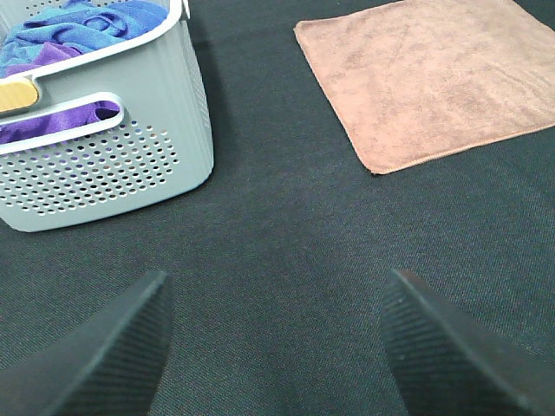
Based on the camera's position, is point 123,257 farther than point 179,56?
Yes

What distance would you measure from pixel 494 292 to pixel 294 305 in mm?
171

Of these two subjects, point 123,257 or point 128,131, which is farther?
point 123,257

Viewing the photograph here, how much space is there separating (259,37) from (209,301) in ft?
1.420

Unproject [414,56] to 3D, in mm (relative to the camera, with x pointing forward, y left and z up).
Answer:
(589, -190, 181)

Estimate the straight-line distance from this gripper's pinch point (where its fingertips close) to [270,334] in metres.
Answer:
0.259

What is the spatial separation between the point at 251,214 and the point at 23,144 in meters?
0.213

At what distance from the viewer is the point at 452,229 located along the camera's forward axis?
0.412 metres

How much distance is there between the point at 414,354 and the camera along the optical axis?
10.0cm

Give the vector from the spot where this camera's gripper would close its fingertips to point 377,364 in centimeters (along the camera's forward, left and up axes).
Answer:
(21.9, -8.0, -10.7)

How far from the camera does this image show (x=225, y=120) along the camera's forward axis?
546 mm

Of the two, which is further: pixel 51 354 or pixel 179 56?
pixel 179 56

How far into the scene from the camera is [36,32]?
0.498 meters

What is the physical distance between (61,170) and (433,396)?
1.209 ft

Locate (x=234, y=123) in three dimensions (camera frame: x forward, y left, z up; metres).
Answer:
(0.539, 0.052, 0.083)

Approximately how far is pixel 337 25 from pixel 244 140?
0.271 m

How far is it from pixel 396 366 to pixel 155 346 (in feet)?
0.202

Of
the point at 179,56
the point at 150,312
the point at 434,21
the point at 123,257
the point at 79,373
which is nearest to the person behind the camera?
the point at 79,373

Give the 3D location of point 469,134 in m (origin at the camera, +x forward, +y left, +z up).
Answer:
(0.487, -0.219, 0.061)

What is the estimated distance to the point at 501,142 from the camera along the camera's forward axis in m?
0.475

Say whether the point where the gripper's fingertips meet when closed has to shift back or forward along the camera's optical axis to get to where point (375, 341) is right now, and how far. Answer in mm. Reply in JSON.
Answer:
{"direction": "forward", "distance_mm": 230}

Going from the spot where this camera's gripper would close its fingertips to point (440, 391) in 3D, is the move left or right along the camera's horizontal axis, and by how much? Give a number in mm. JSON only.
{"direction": "right", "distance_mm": 33}

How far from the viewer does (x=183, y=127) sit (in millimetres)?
395

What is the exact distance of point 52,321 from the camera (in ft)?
1.284

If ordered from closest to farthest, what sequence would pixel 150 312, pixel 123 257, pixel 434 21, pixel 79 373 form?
pixel 79 373
pixel 150 312
pixel 123 257
pixel 434 21

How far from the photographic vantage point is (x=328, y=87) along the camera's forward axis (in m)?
0.566

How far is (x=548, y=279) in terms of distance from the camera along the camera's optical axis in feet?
1.215
